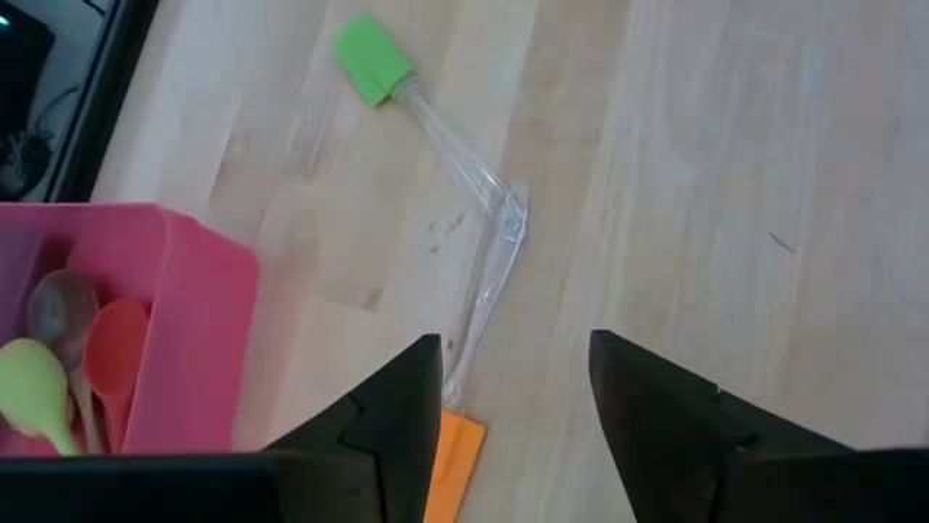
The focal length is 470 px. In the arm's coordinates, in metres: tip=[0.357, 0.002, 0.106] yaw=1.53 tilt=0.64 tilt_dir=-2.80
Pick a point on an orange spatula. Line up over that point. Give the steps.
Orange spatula: pixel (457, 464)
Spot straight below the gripper: (559, 365)
Offset right in the picture ≈ -0.051 m
Offset up in the picture ≈ -0.047 m
Picture right, in the arm's axes = (cos(yaw), sin(yaw)) = (cos(1.53), sin(1.53)) = (0.041, 0.999)
Picture up, in the arm's axes = (-sin(yaw), cos(yaw)) = (-0.999, 0.041)
Move = offset right × picture right + offset up × picture up = -0.051 × (0.041, 0.999) + (-0.047) × (-0.999, 0.041) = (0.045, -0.053) m
New position = tip + move = (0.357, 0.002) + (0.045, -0.053) = (0.402, -0.051) m
Distance to move = √(0.045² + (-0.053)²) = 0.070 m
Lined up before the move (within 0.02 m)? 0.070 ≥ 0.02, so no
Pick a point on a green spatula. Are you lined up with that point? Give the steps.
Green spatula: pixel (375, 58)
Spot straight below the gripper: (559, 365)
Offset right in the picture ≈ -0.097 m
Offset up in the picture ≈ 0.179 m
Picture right, in the arm's axes = (cos(yaw), sin(yaw)) = (cos(1.53), sin(1.53)) = (0.041, 0.999)
Picture up, in the arm's axes = (-sin(yaw), cos(yaw)) = (-0.999, 0.041)
Move = offset right × picture right + offset up × picture up = -0.097 × (0.041, 0.999) + 0.179 × (-0.999, 0.041) = (-0.183, -0.090) m
New position = tip + move = (0.357, 0.002) + (-0.183, -0.090) = (0.174, -0.088) m
Distance to move = √((-0.183)² + (-0.090)²) = 0.204 m
Lined up (within 0.02 m)? 0.204 ≥ 0.02, so no
